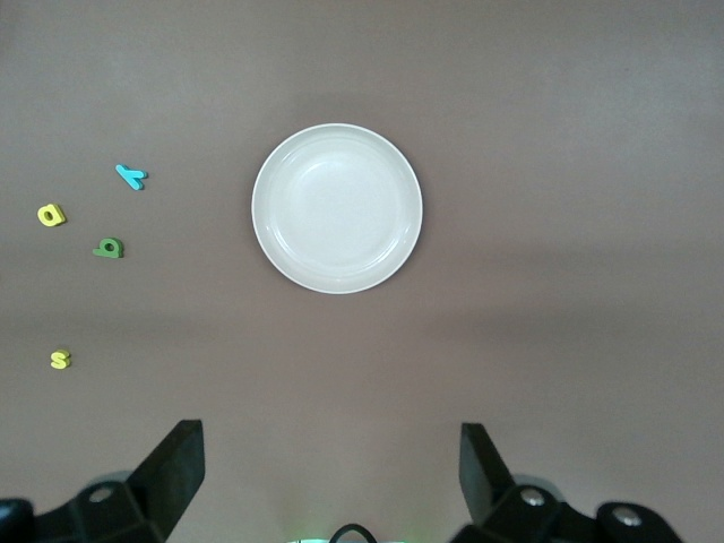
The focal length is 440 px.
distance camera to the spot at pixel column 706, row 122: 503 mm
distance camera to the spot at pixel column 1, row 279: 559 mm
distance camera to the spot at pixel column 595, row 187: 523 mm
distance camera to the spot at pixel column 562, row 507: 103 mm
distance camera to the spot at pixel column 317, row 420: 609 mm
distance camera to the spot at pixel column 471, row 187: 524 mm
